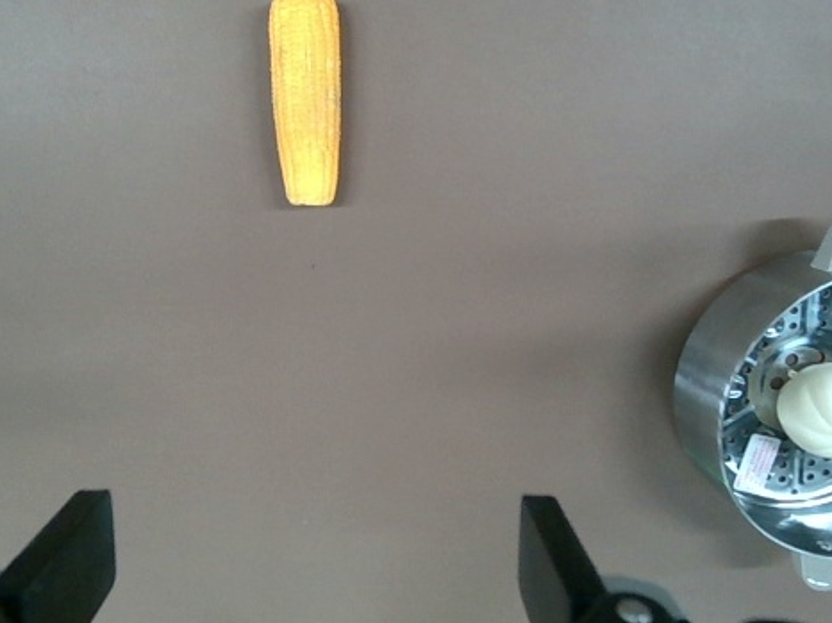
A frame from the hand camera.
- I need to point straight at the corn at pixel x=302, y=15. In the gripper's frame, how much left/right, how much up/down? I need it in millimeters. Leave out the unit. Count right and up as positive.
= (-32, 191)
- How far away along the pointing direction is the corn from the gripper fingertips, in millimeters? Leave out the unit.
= 338
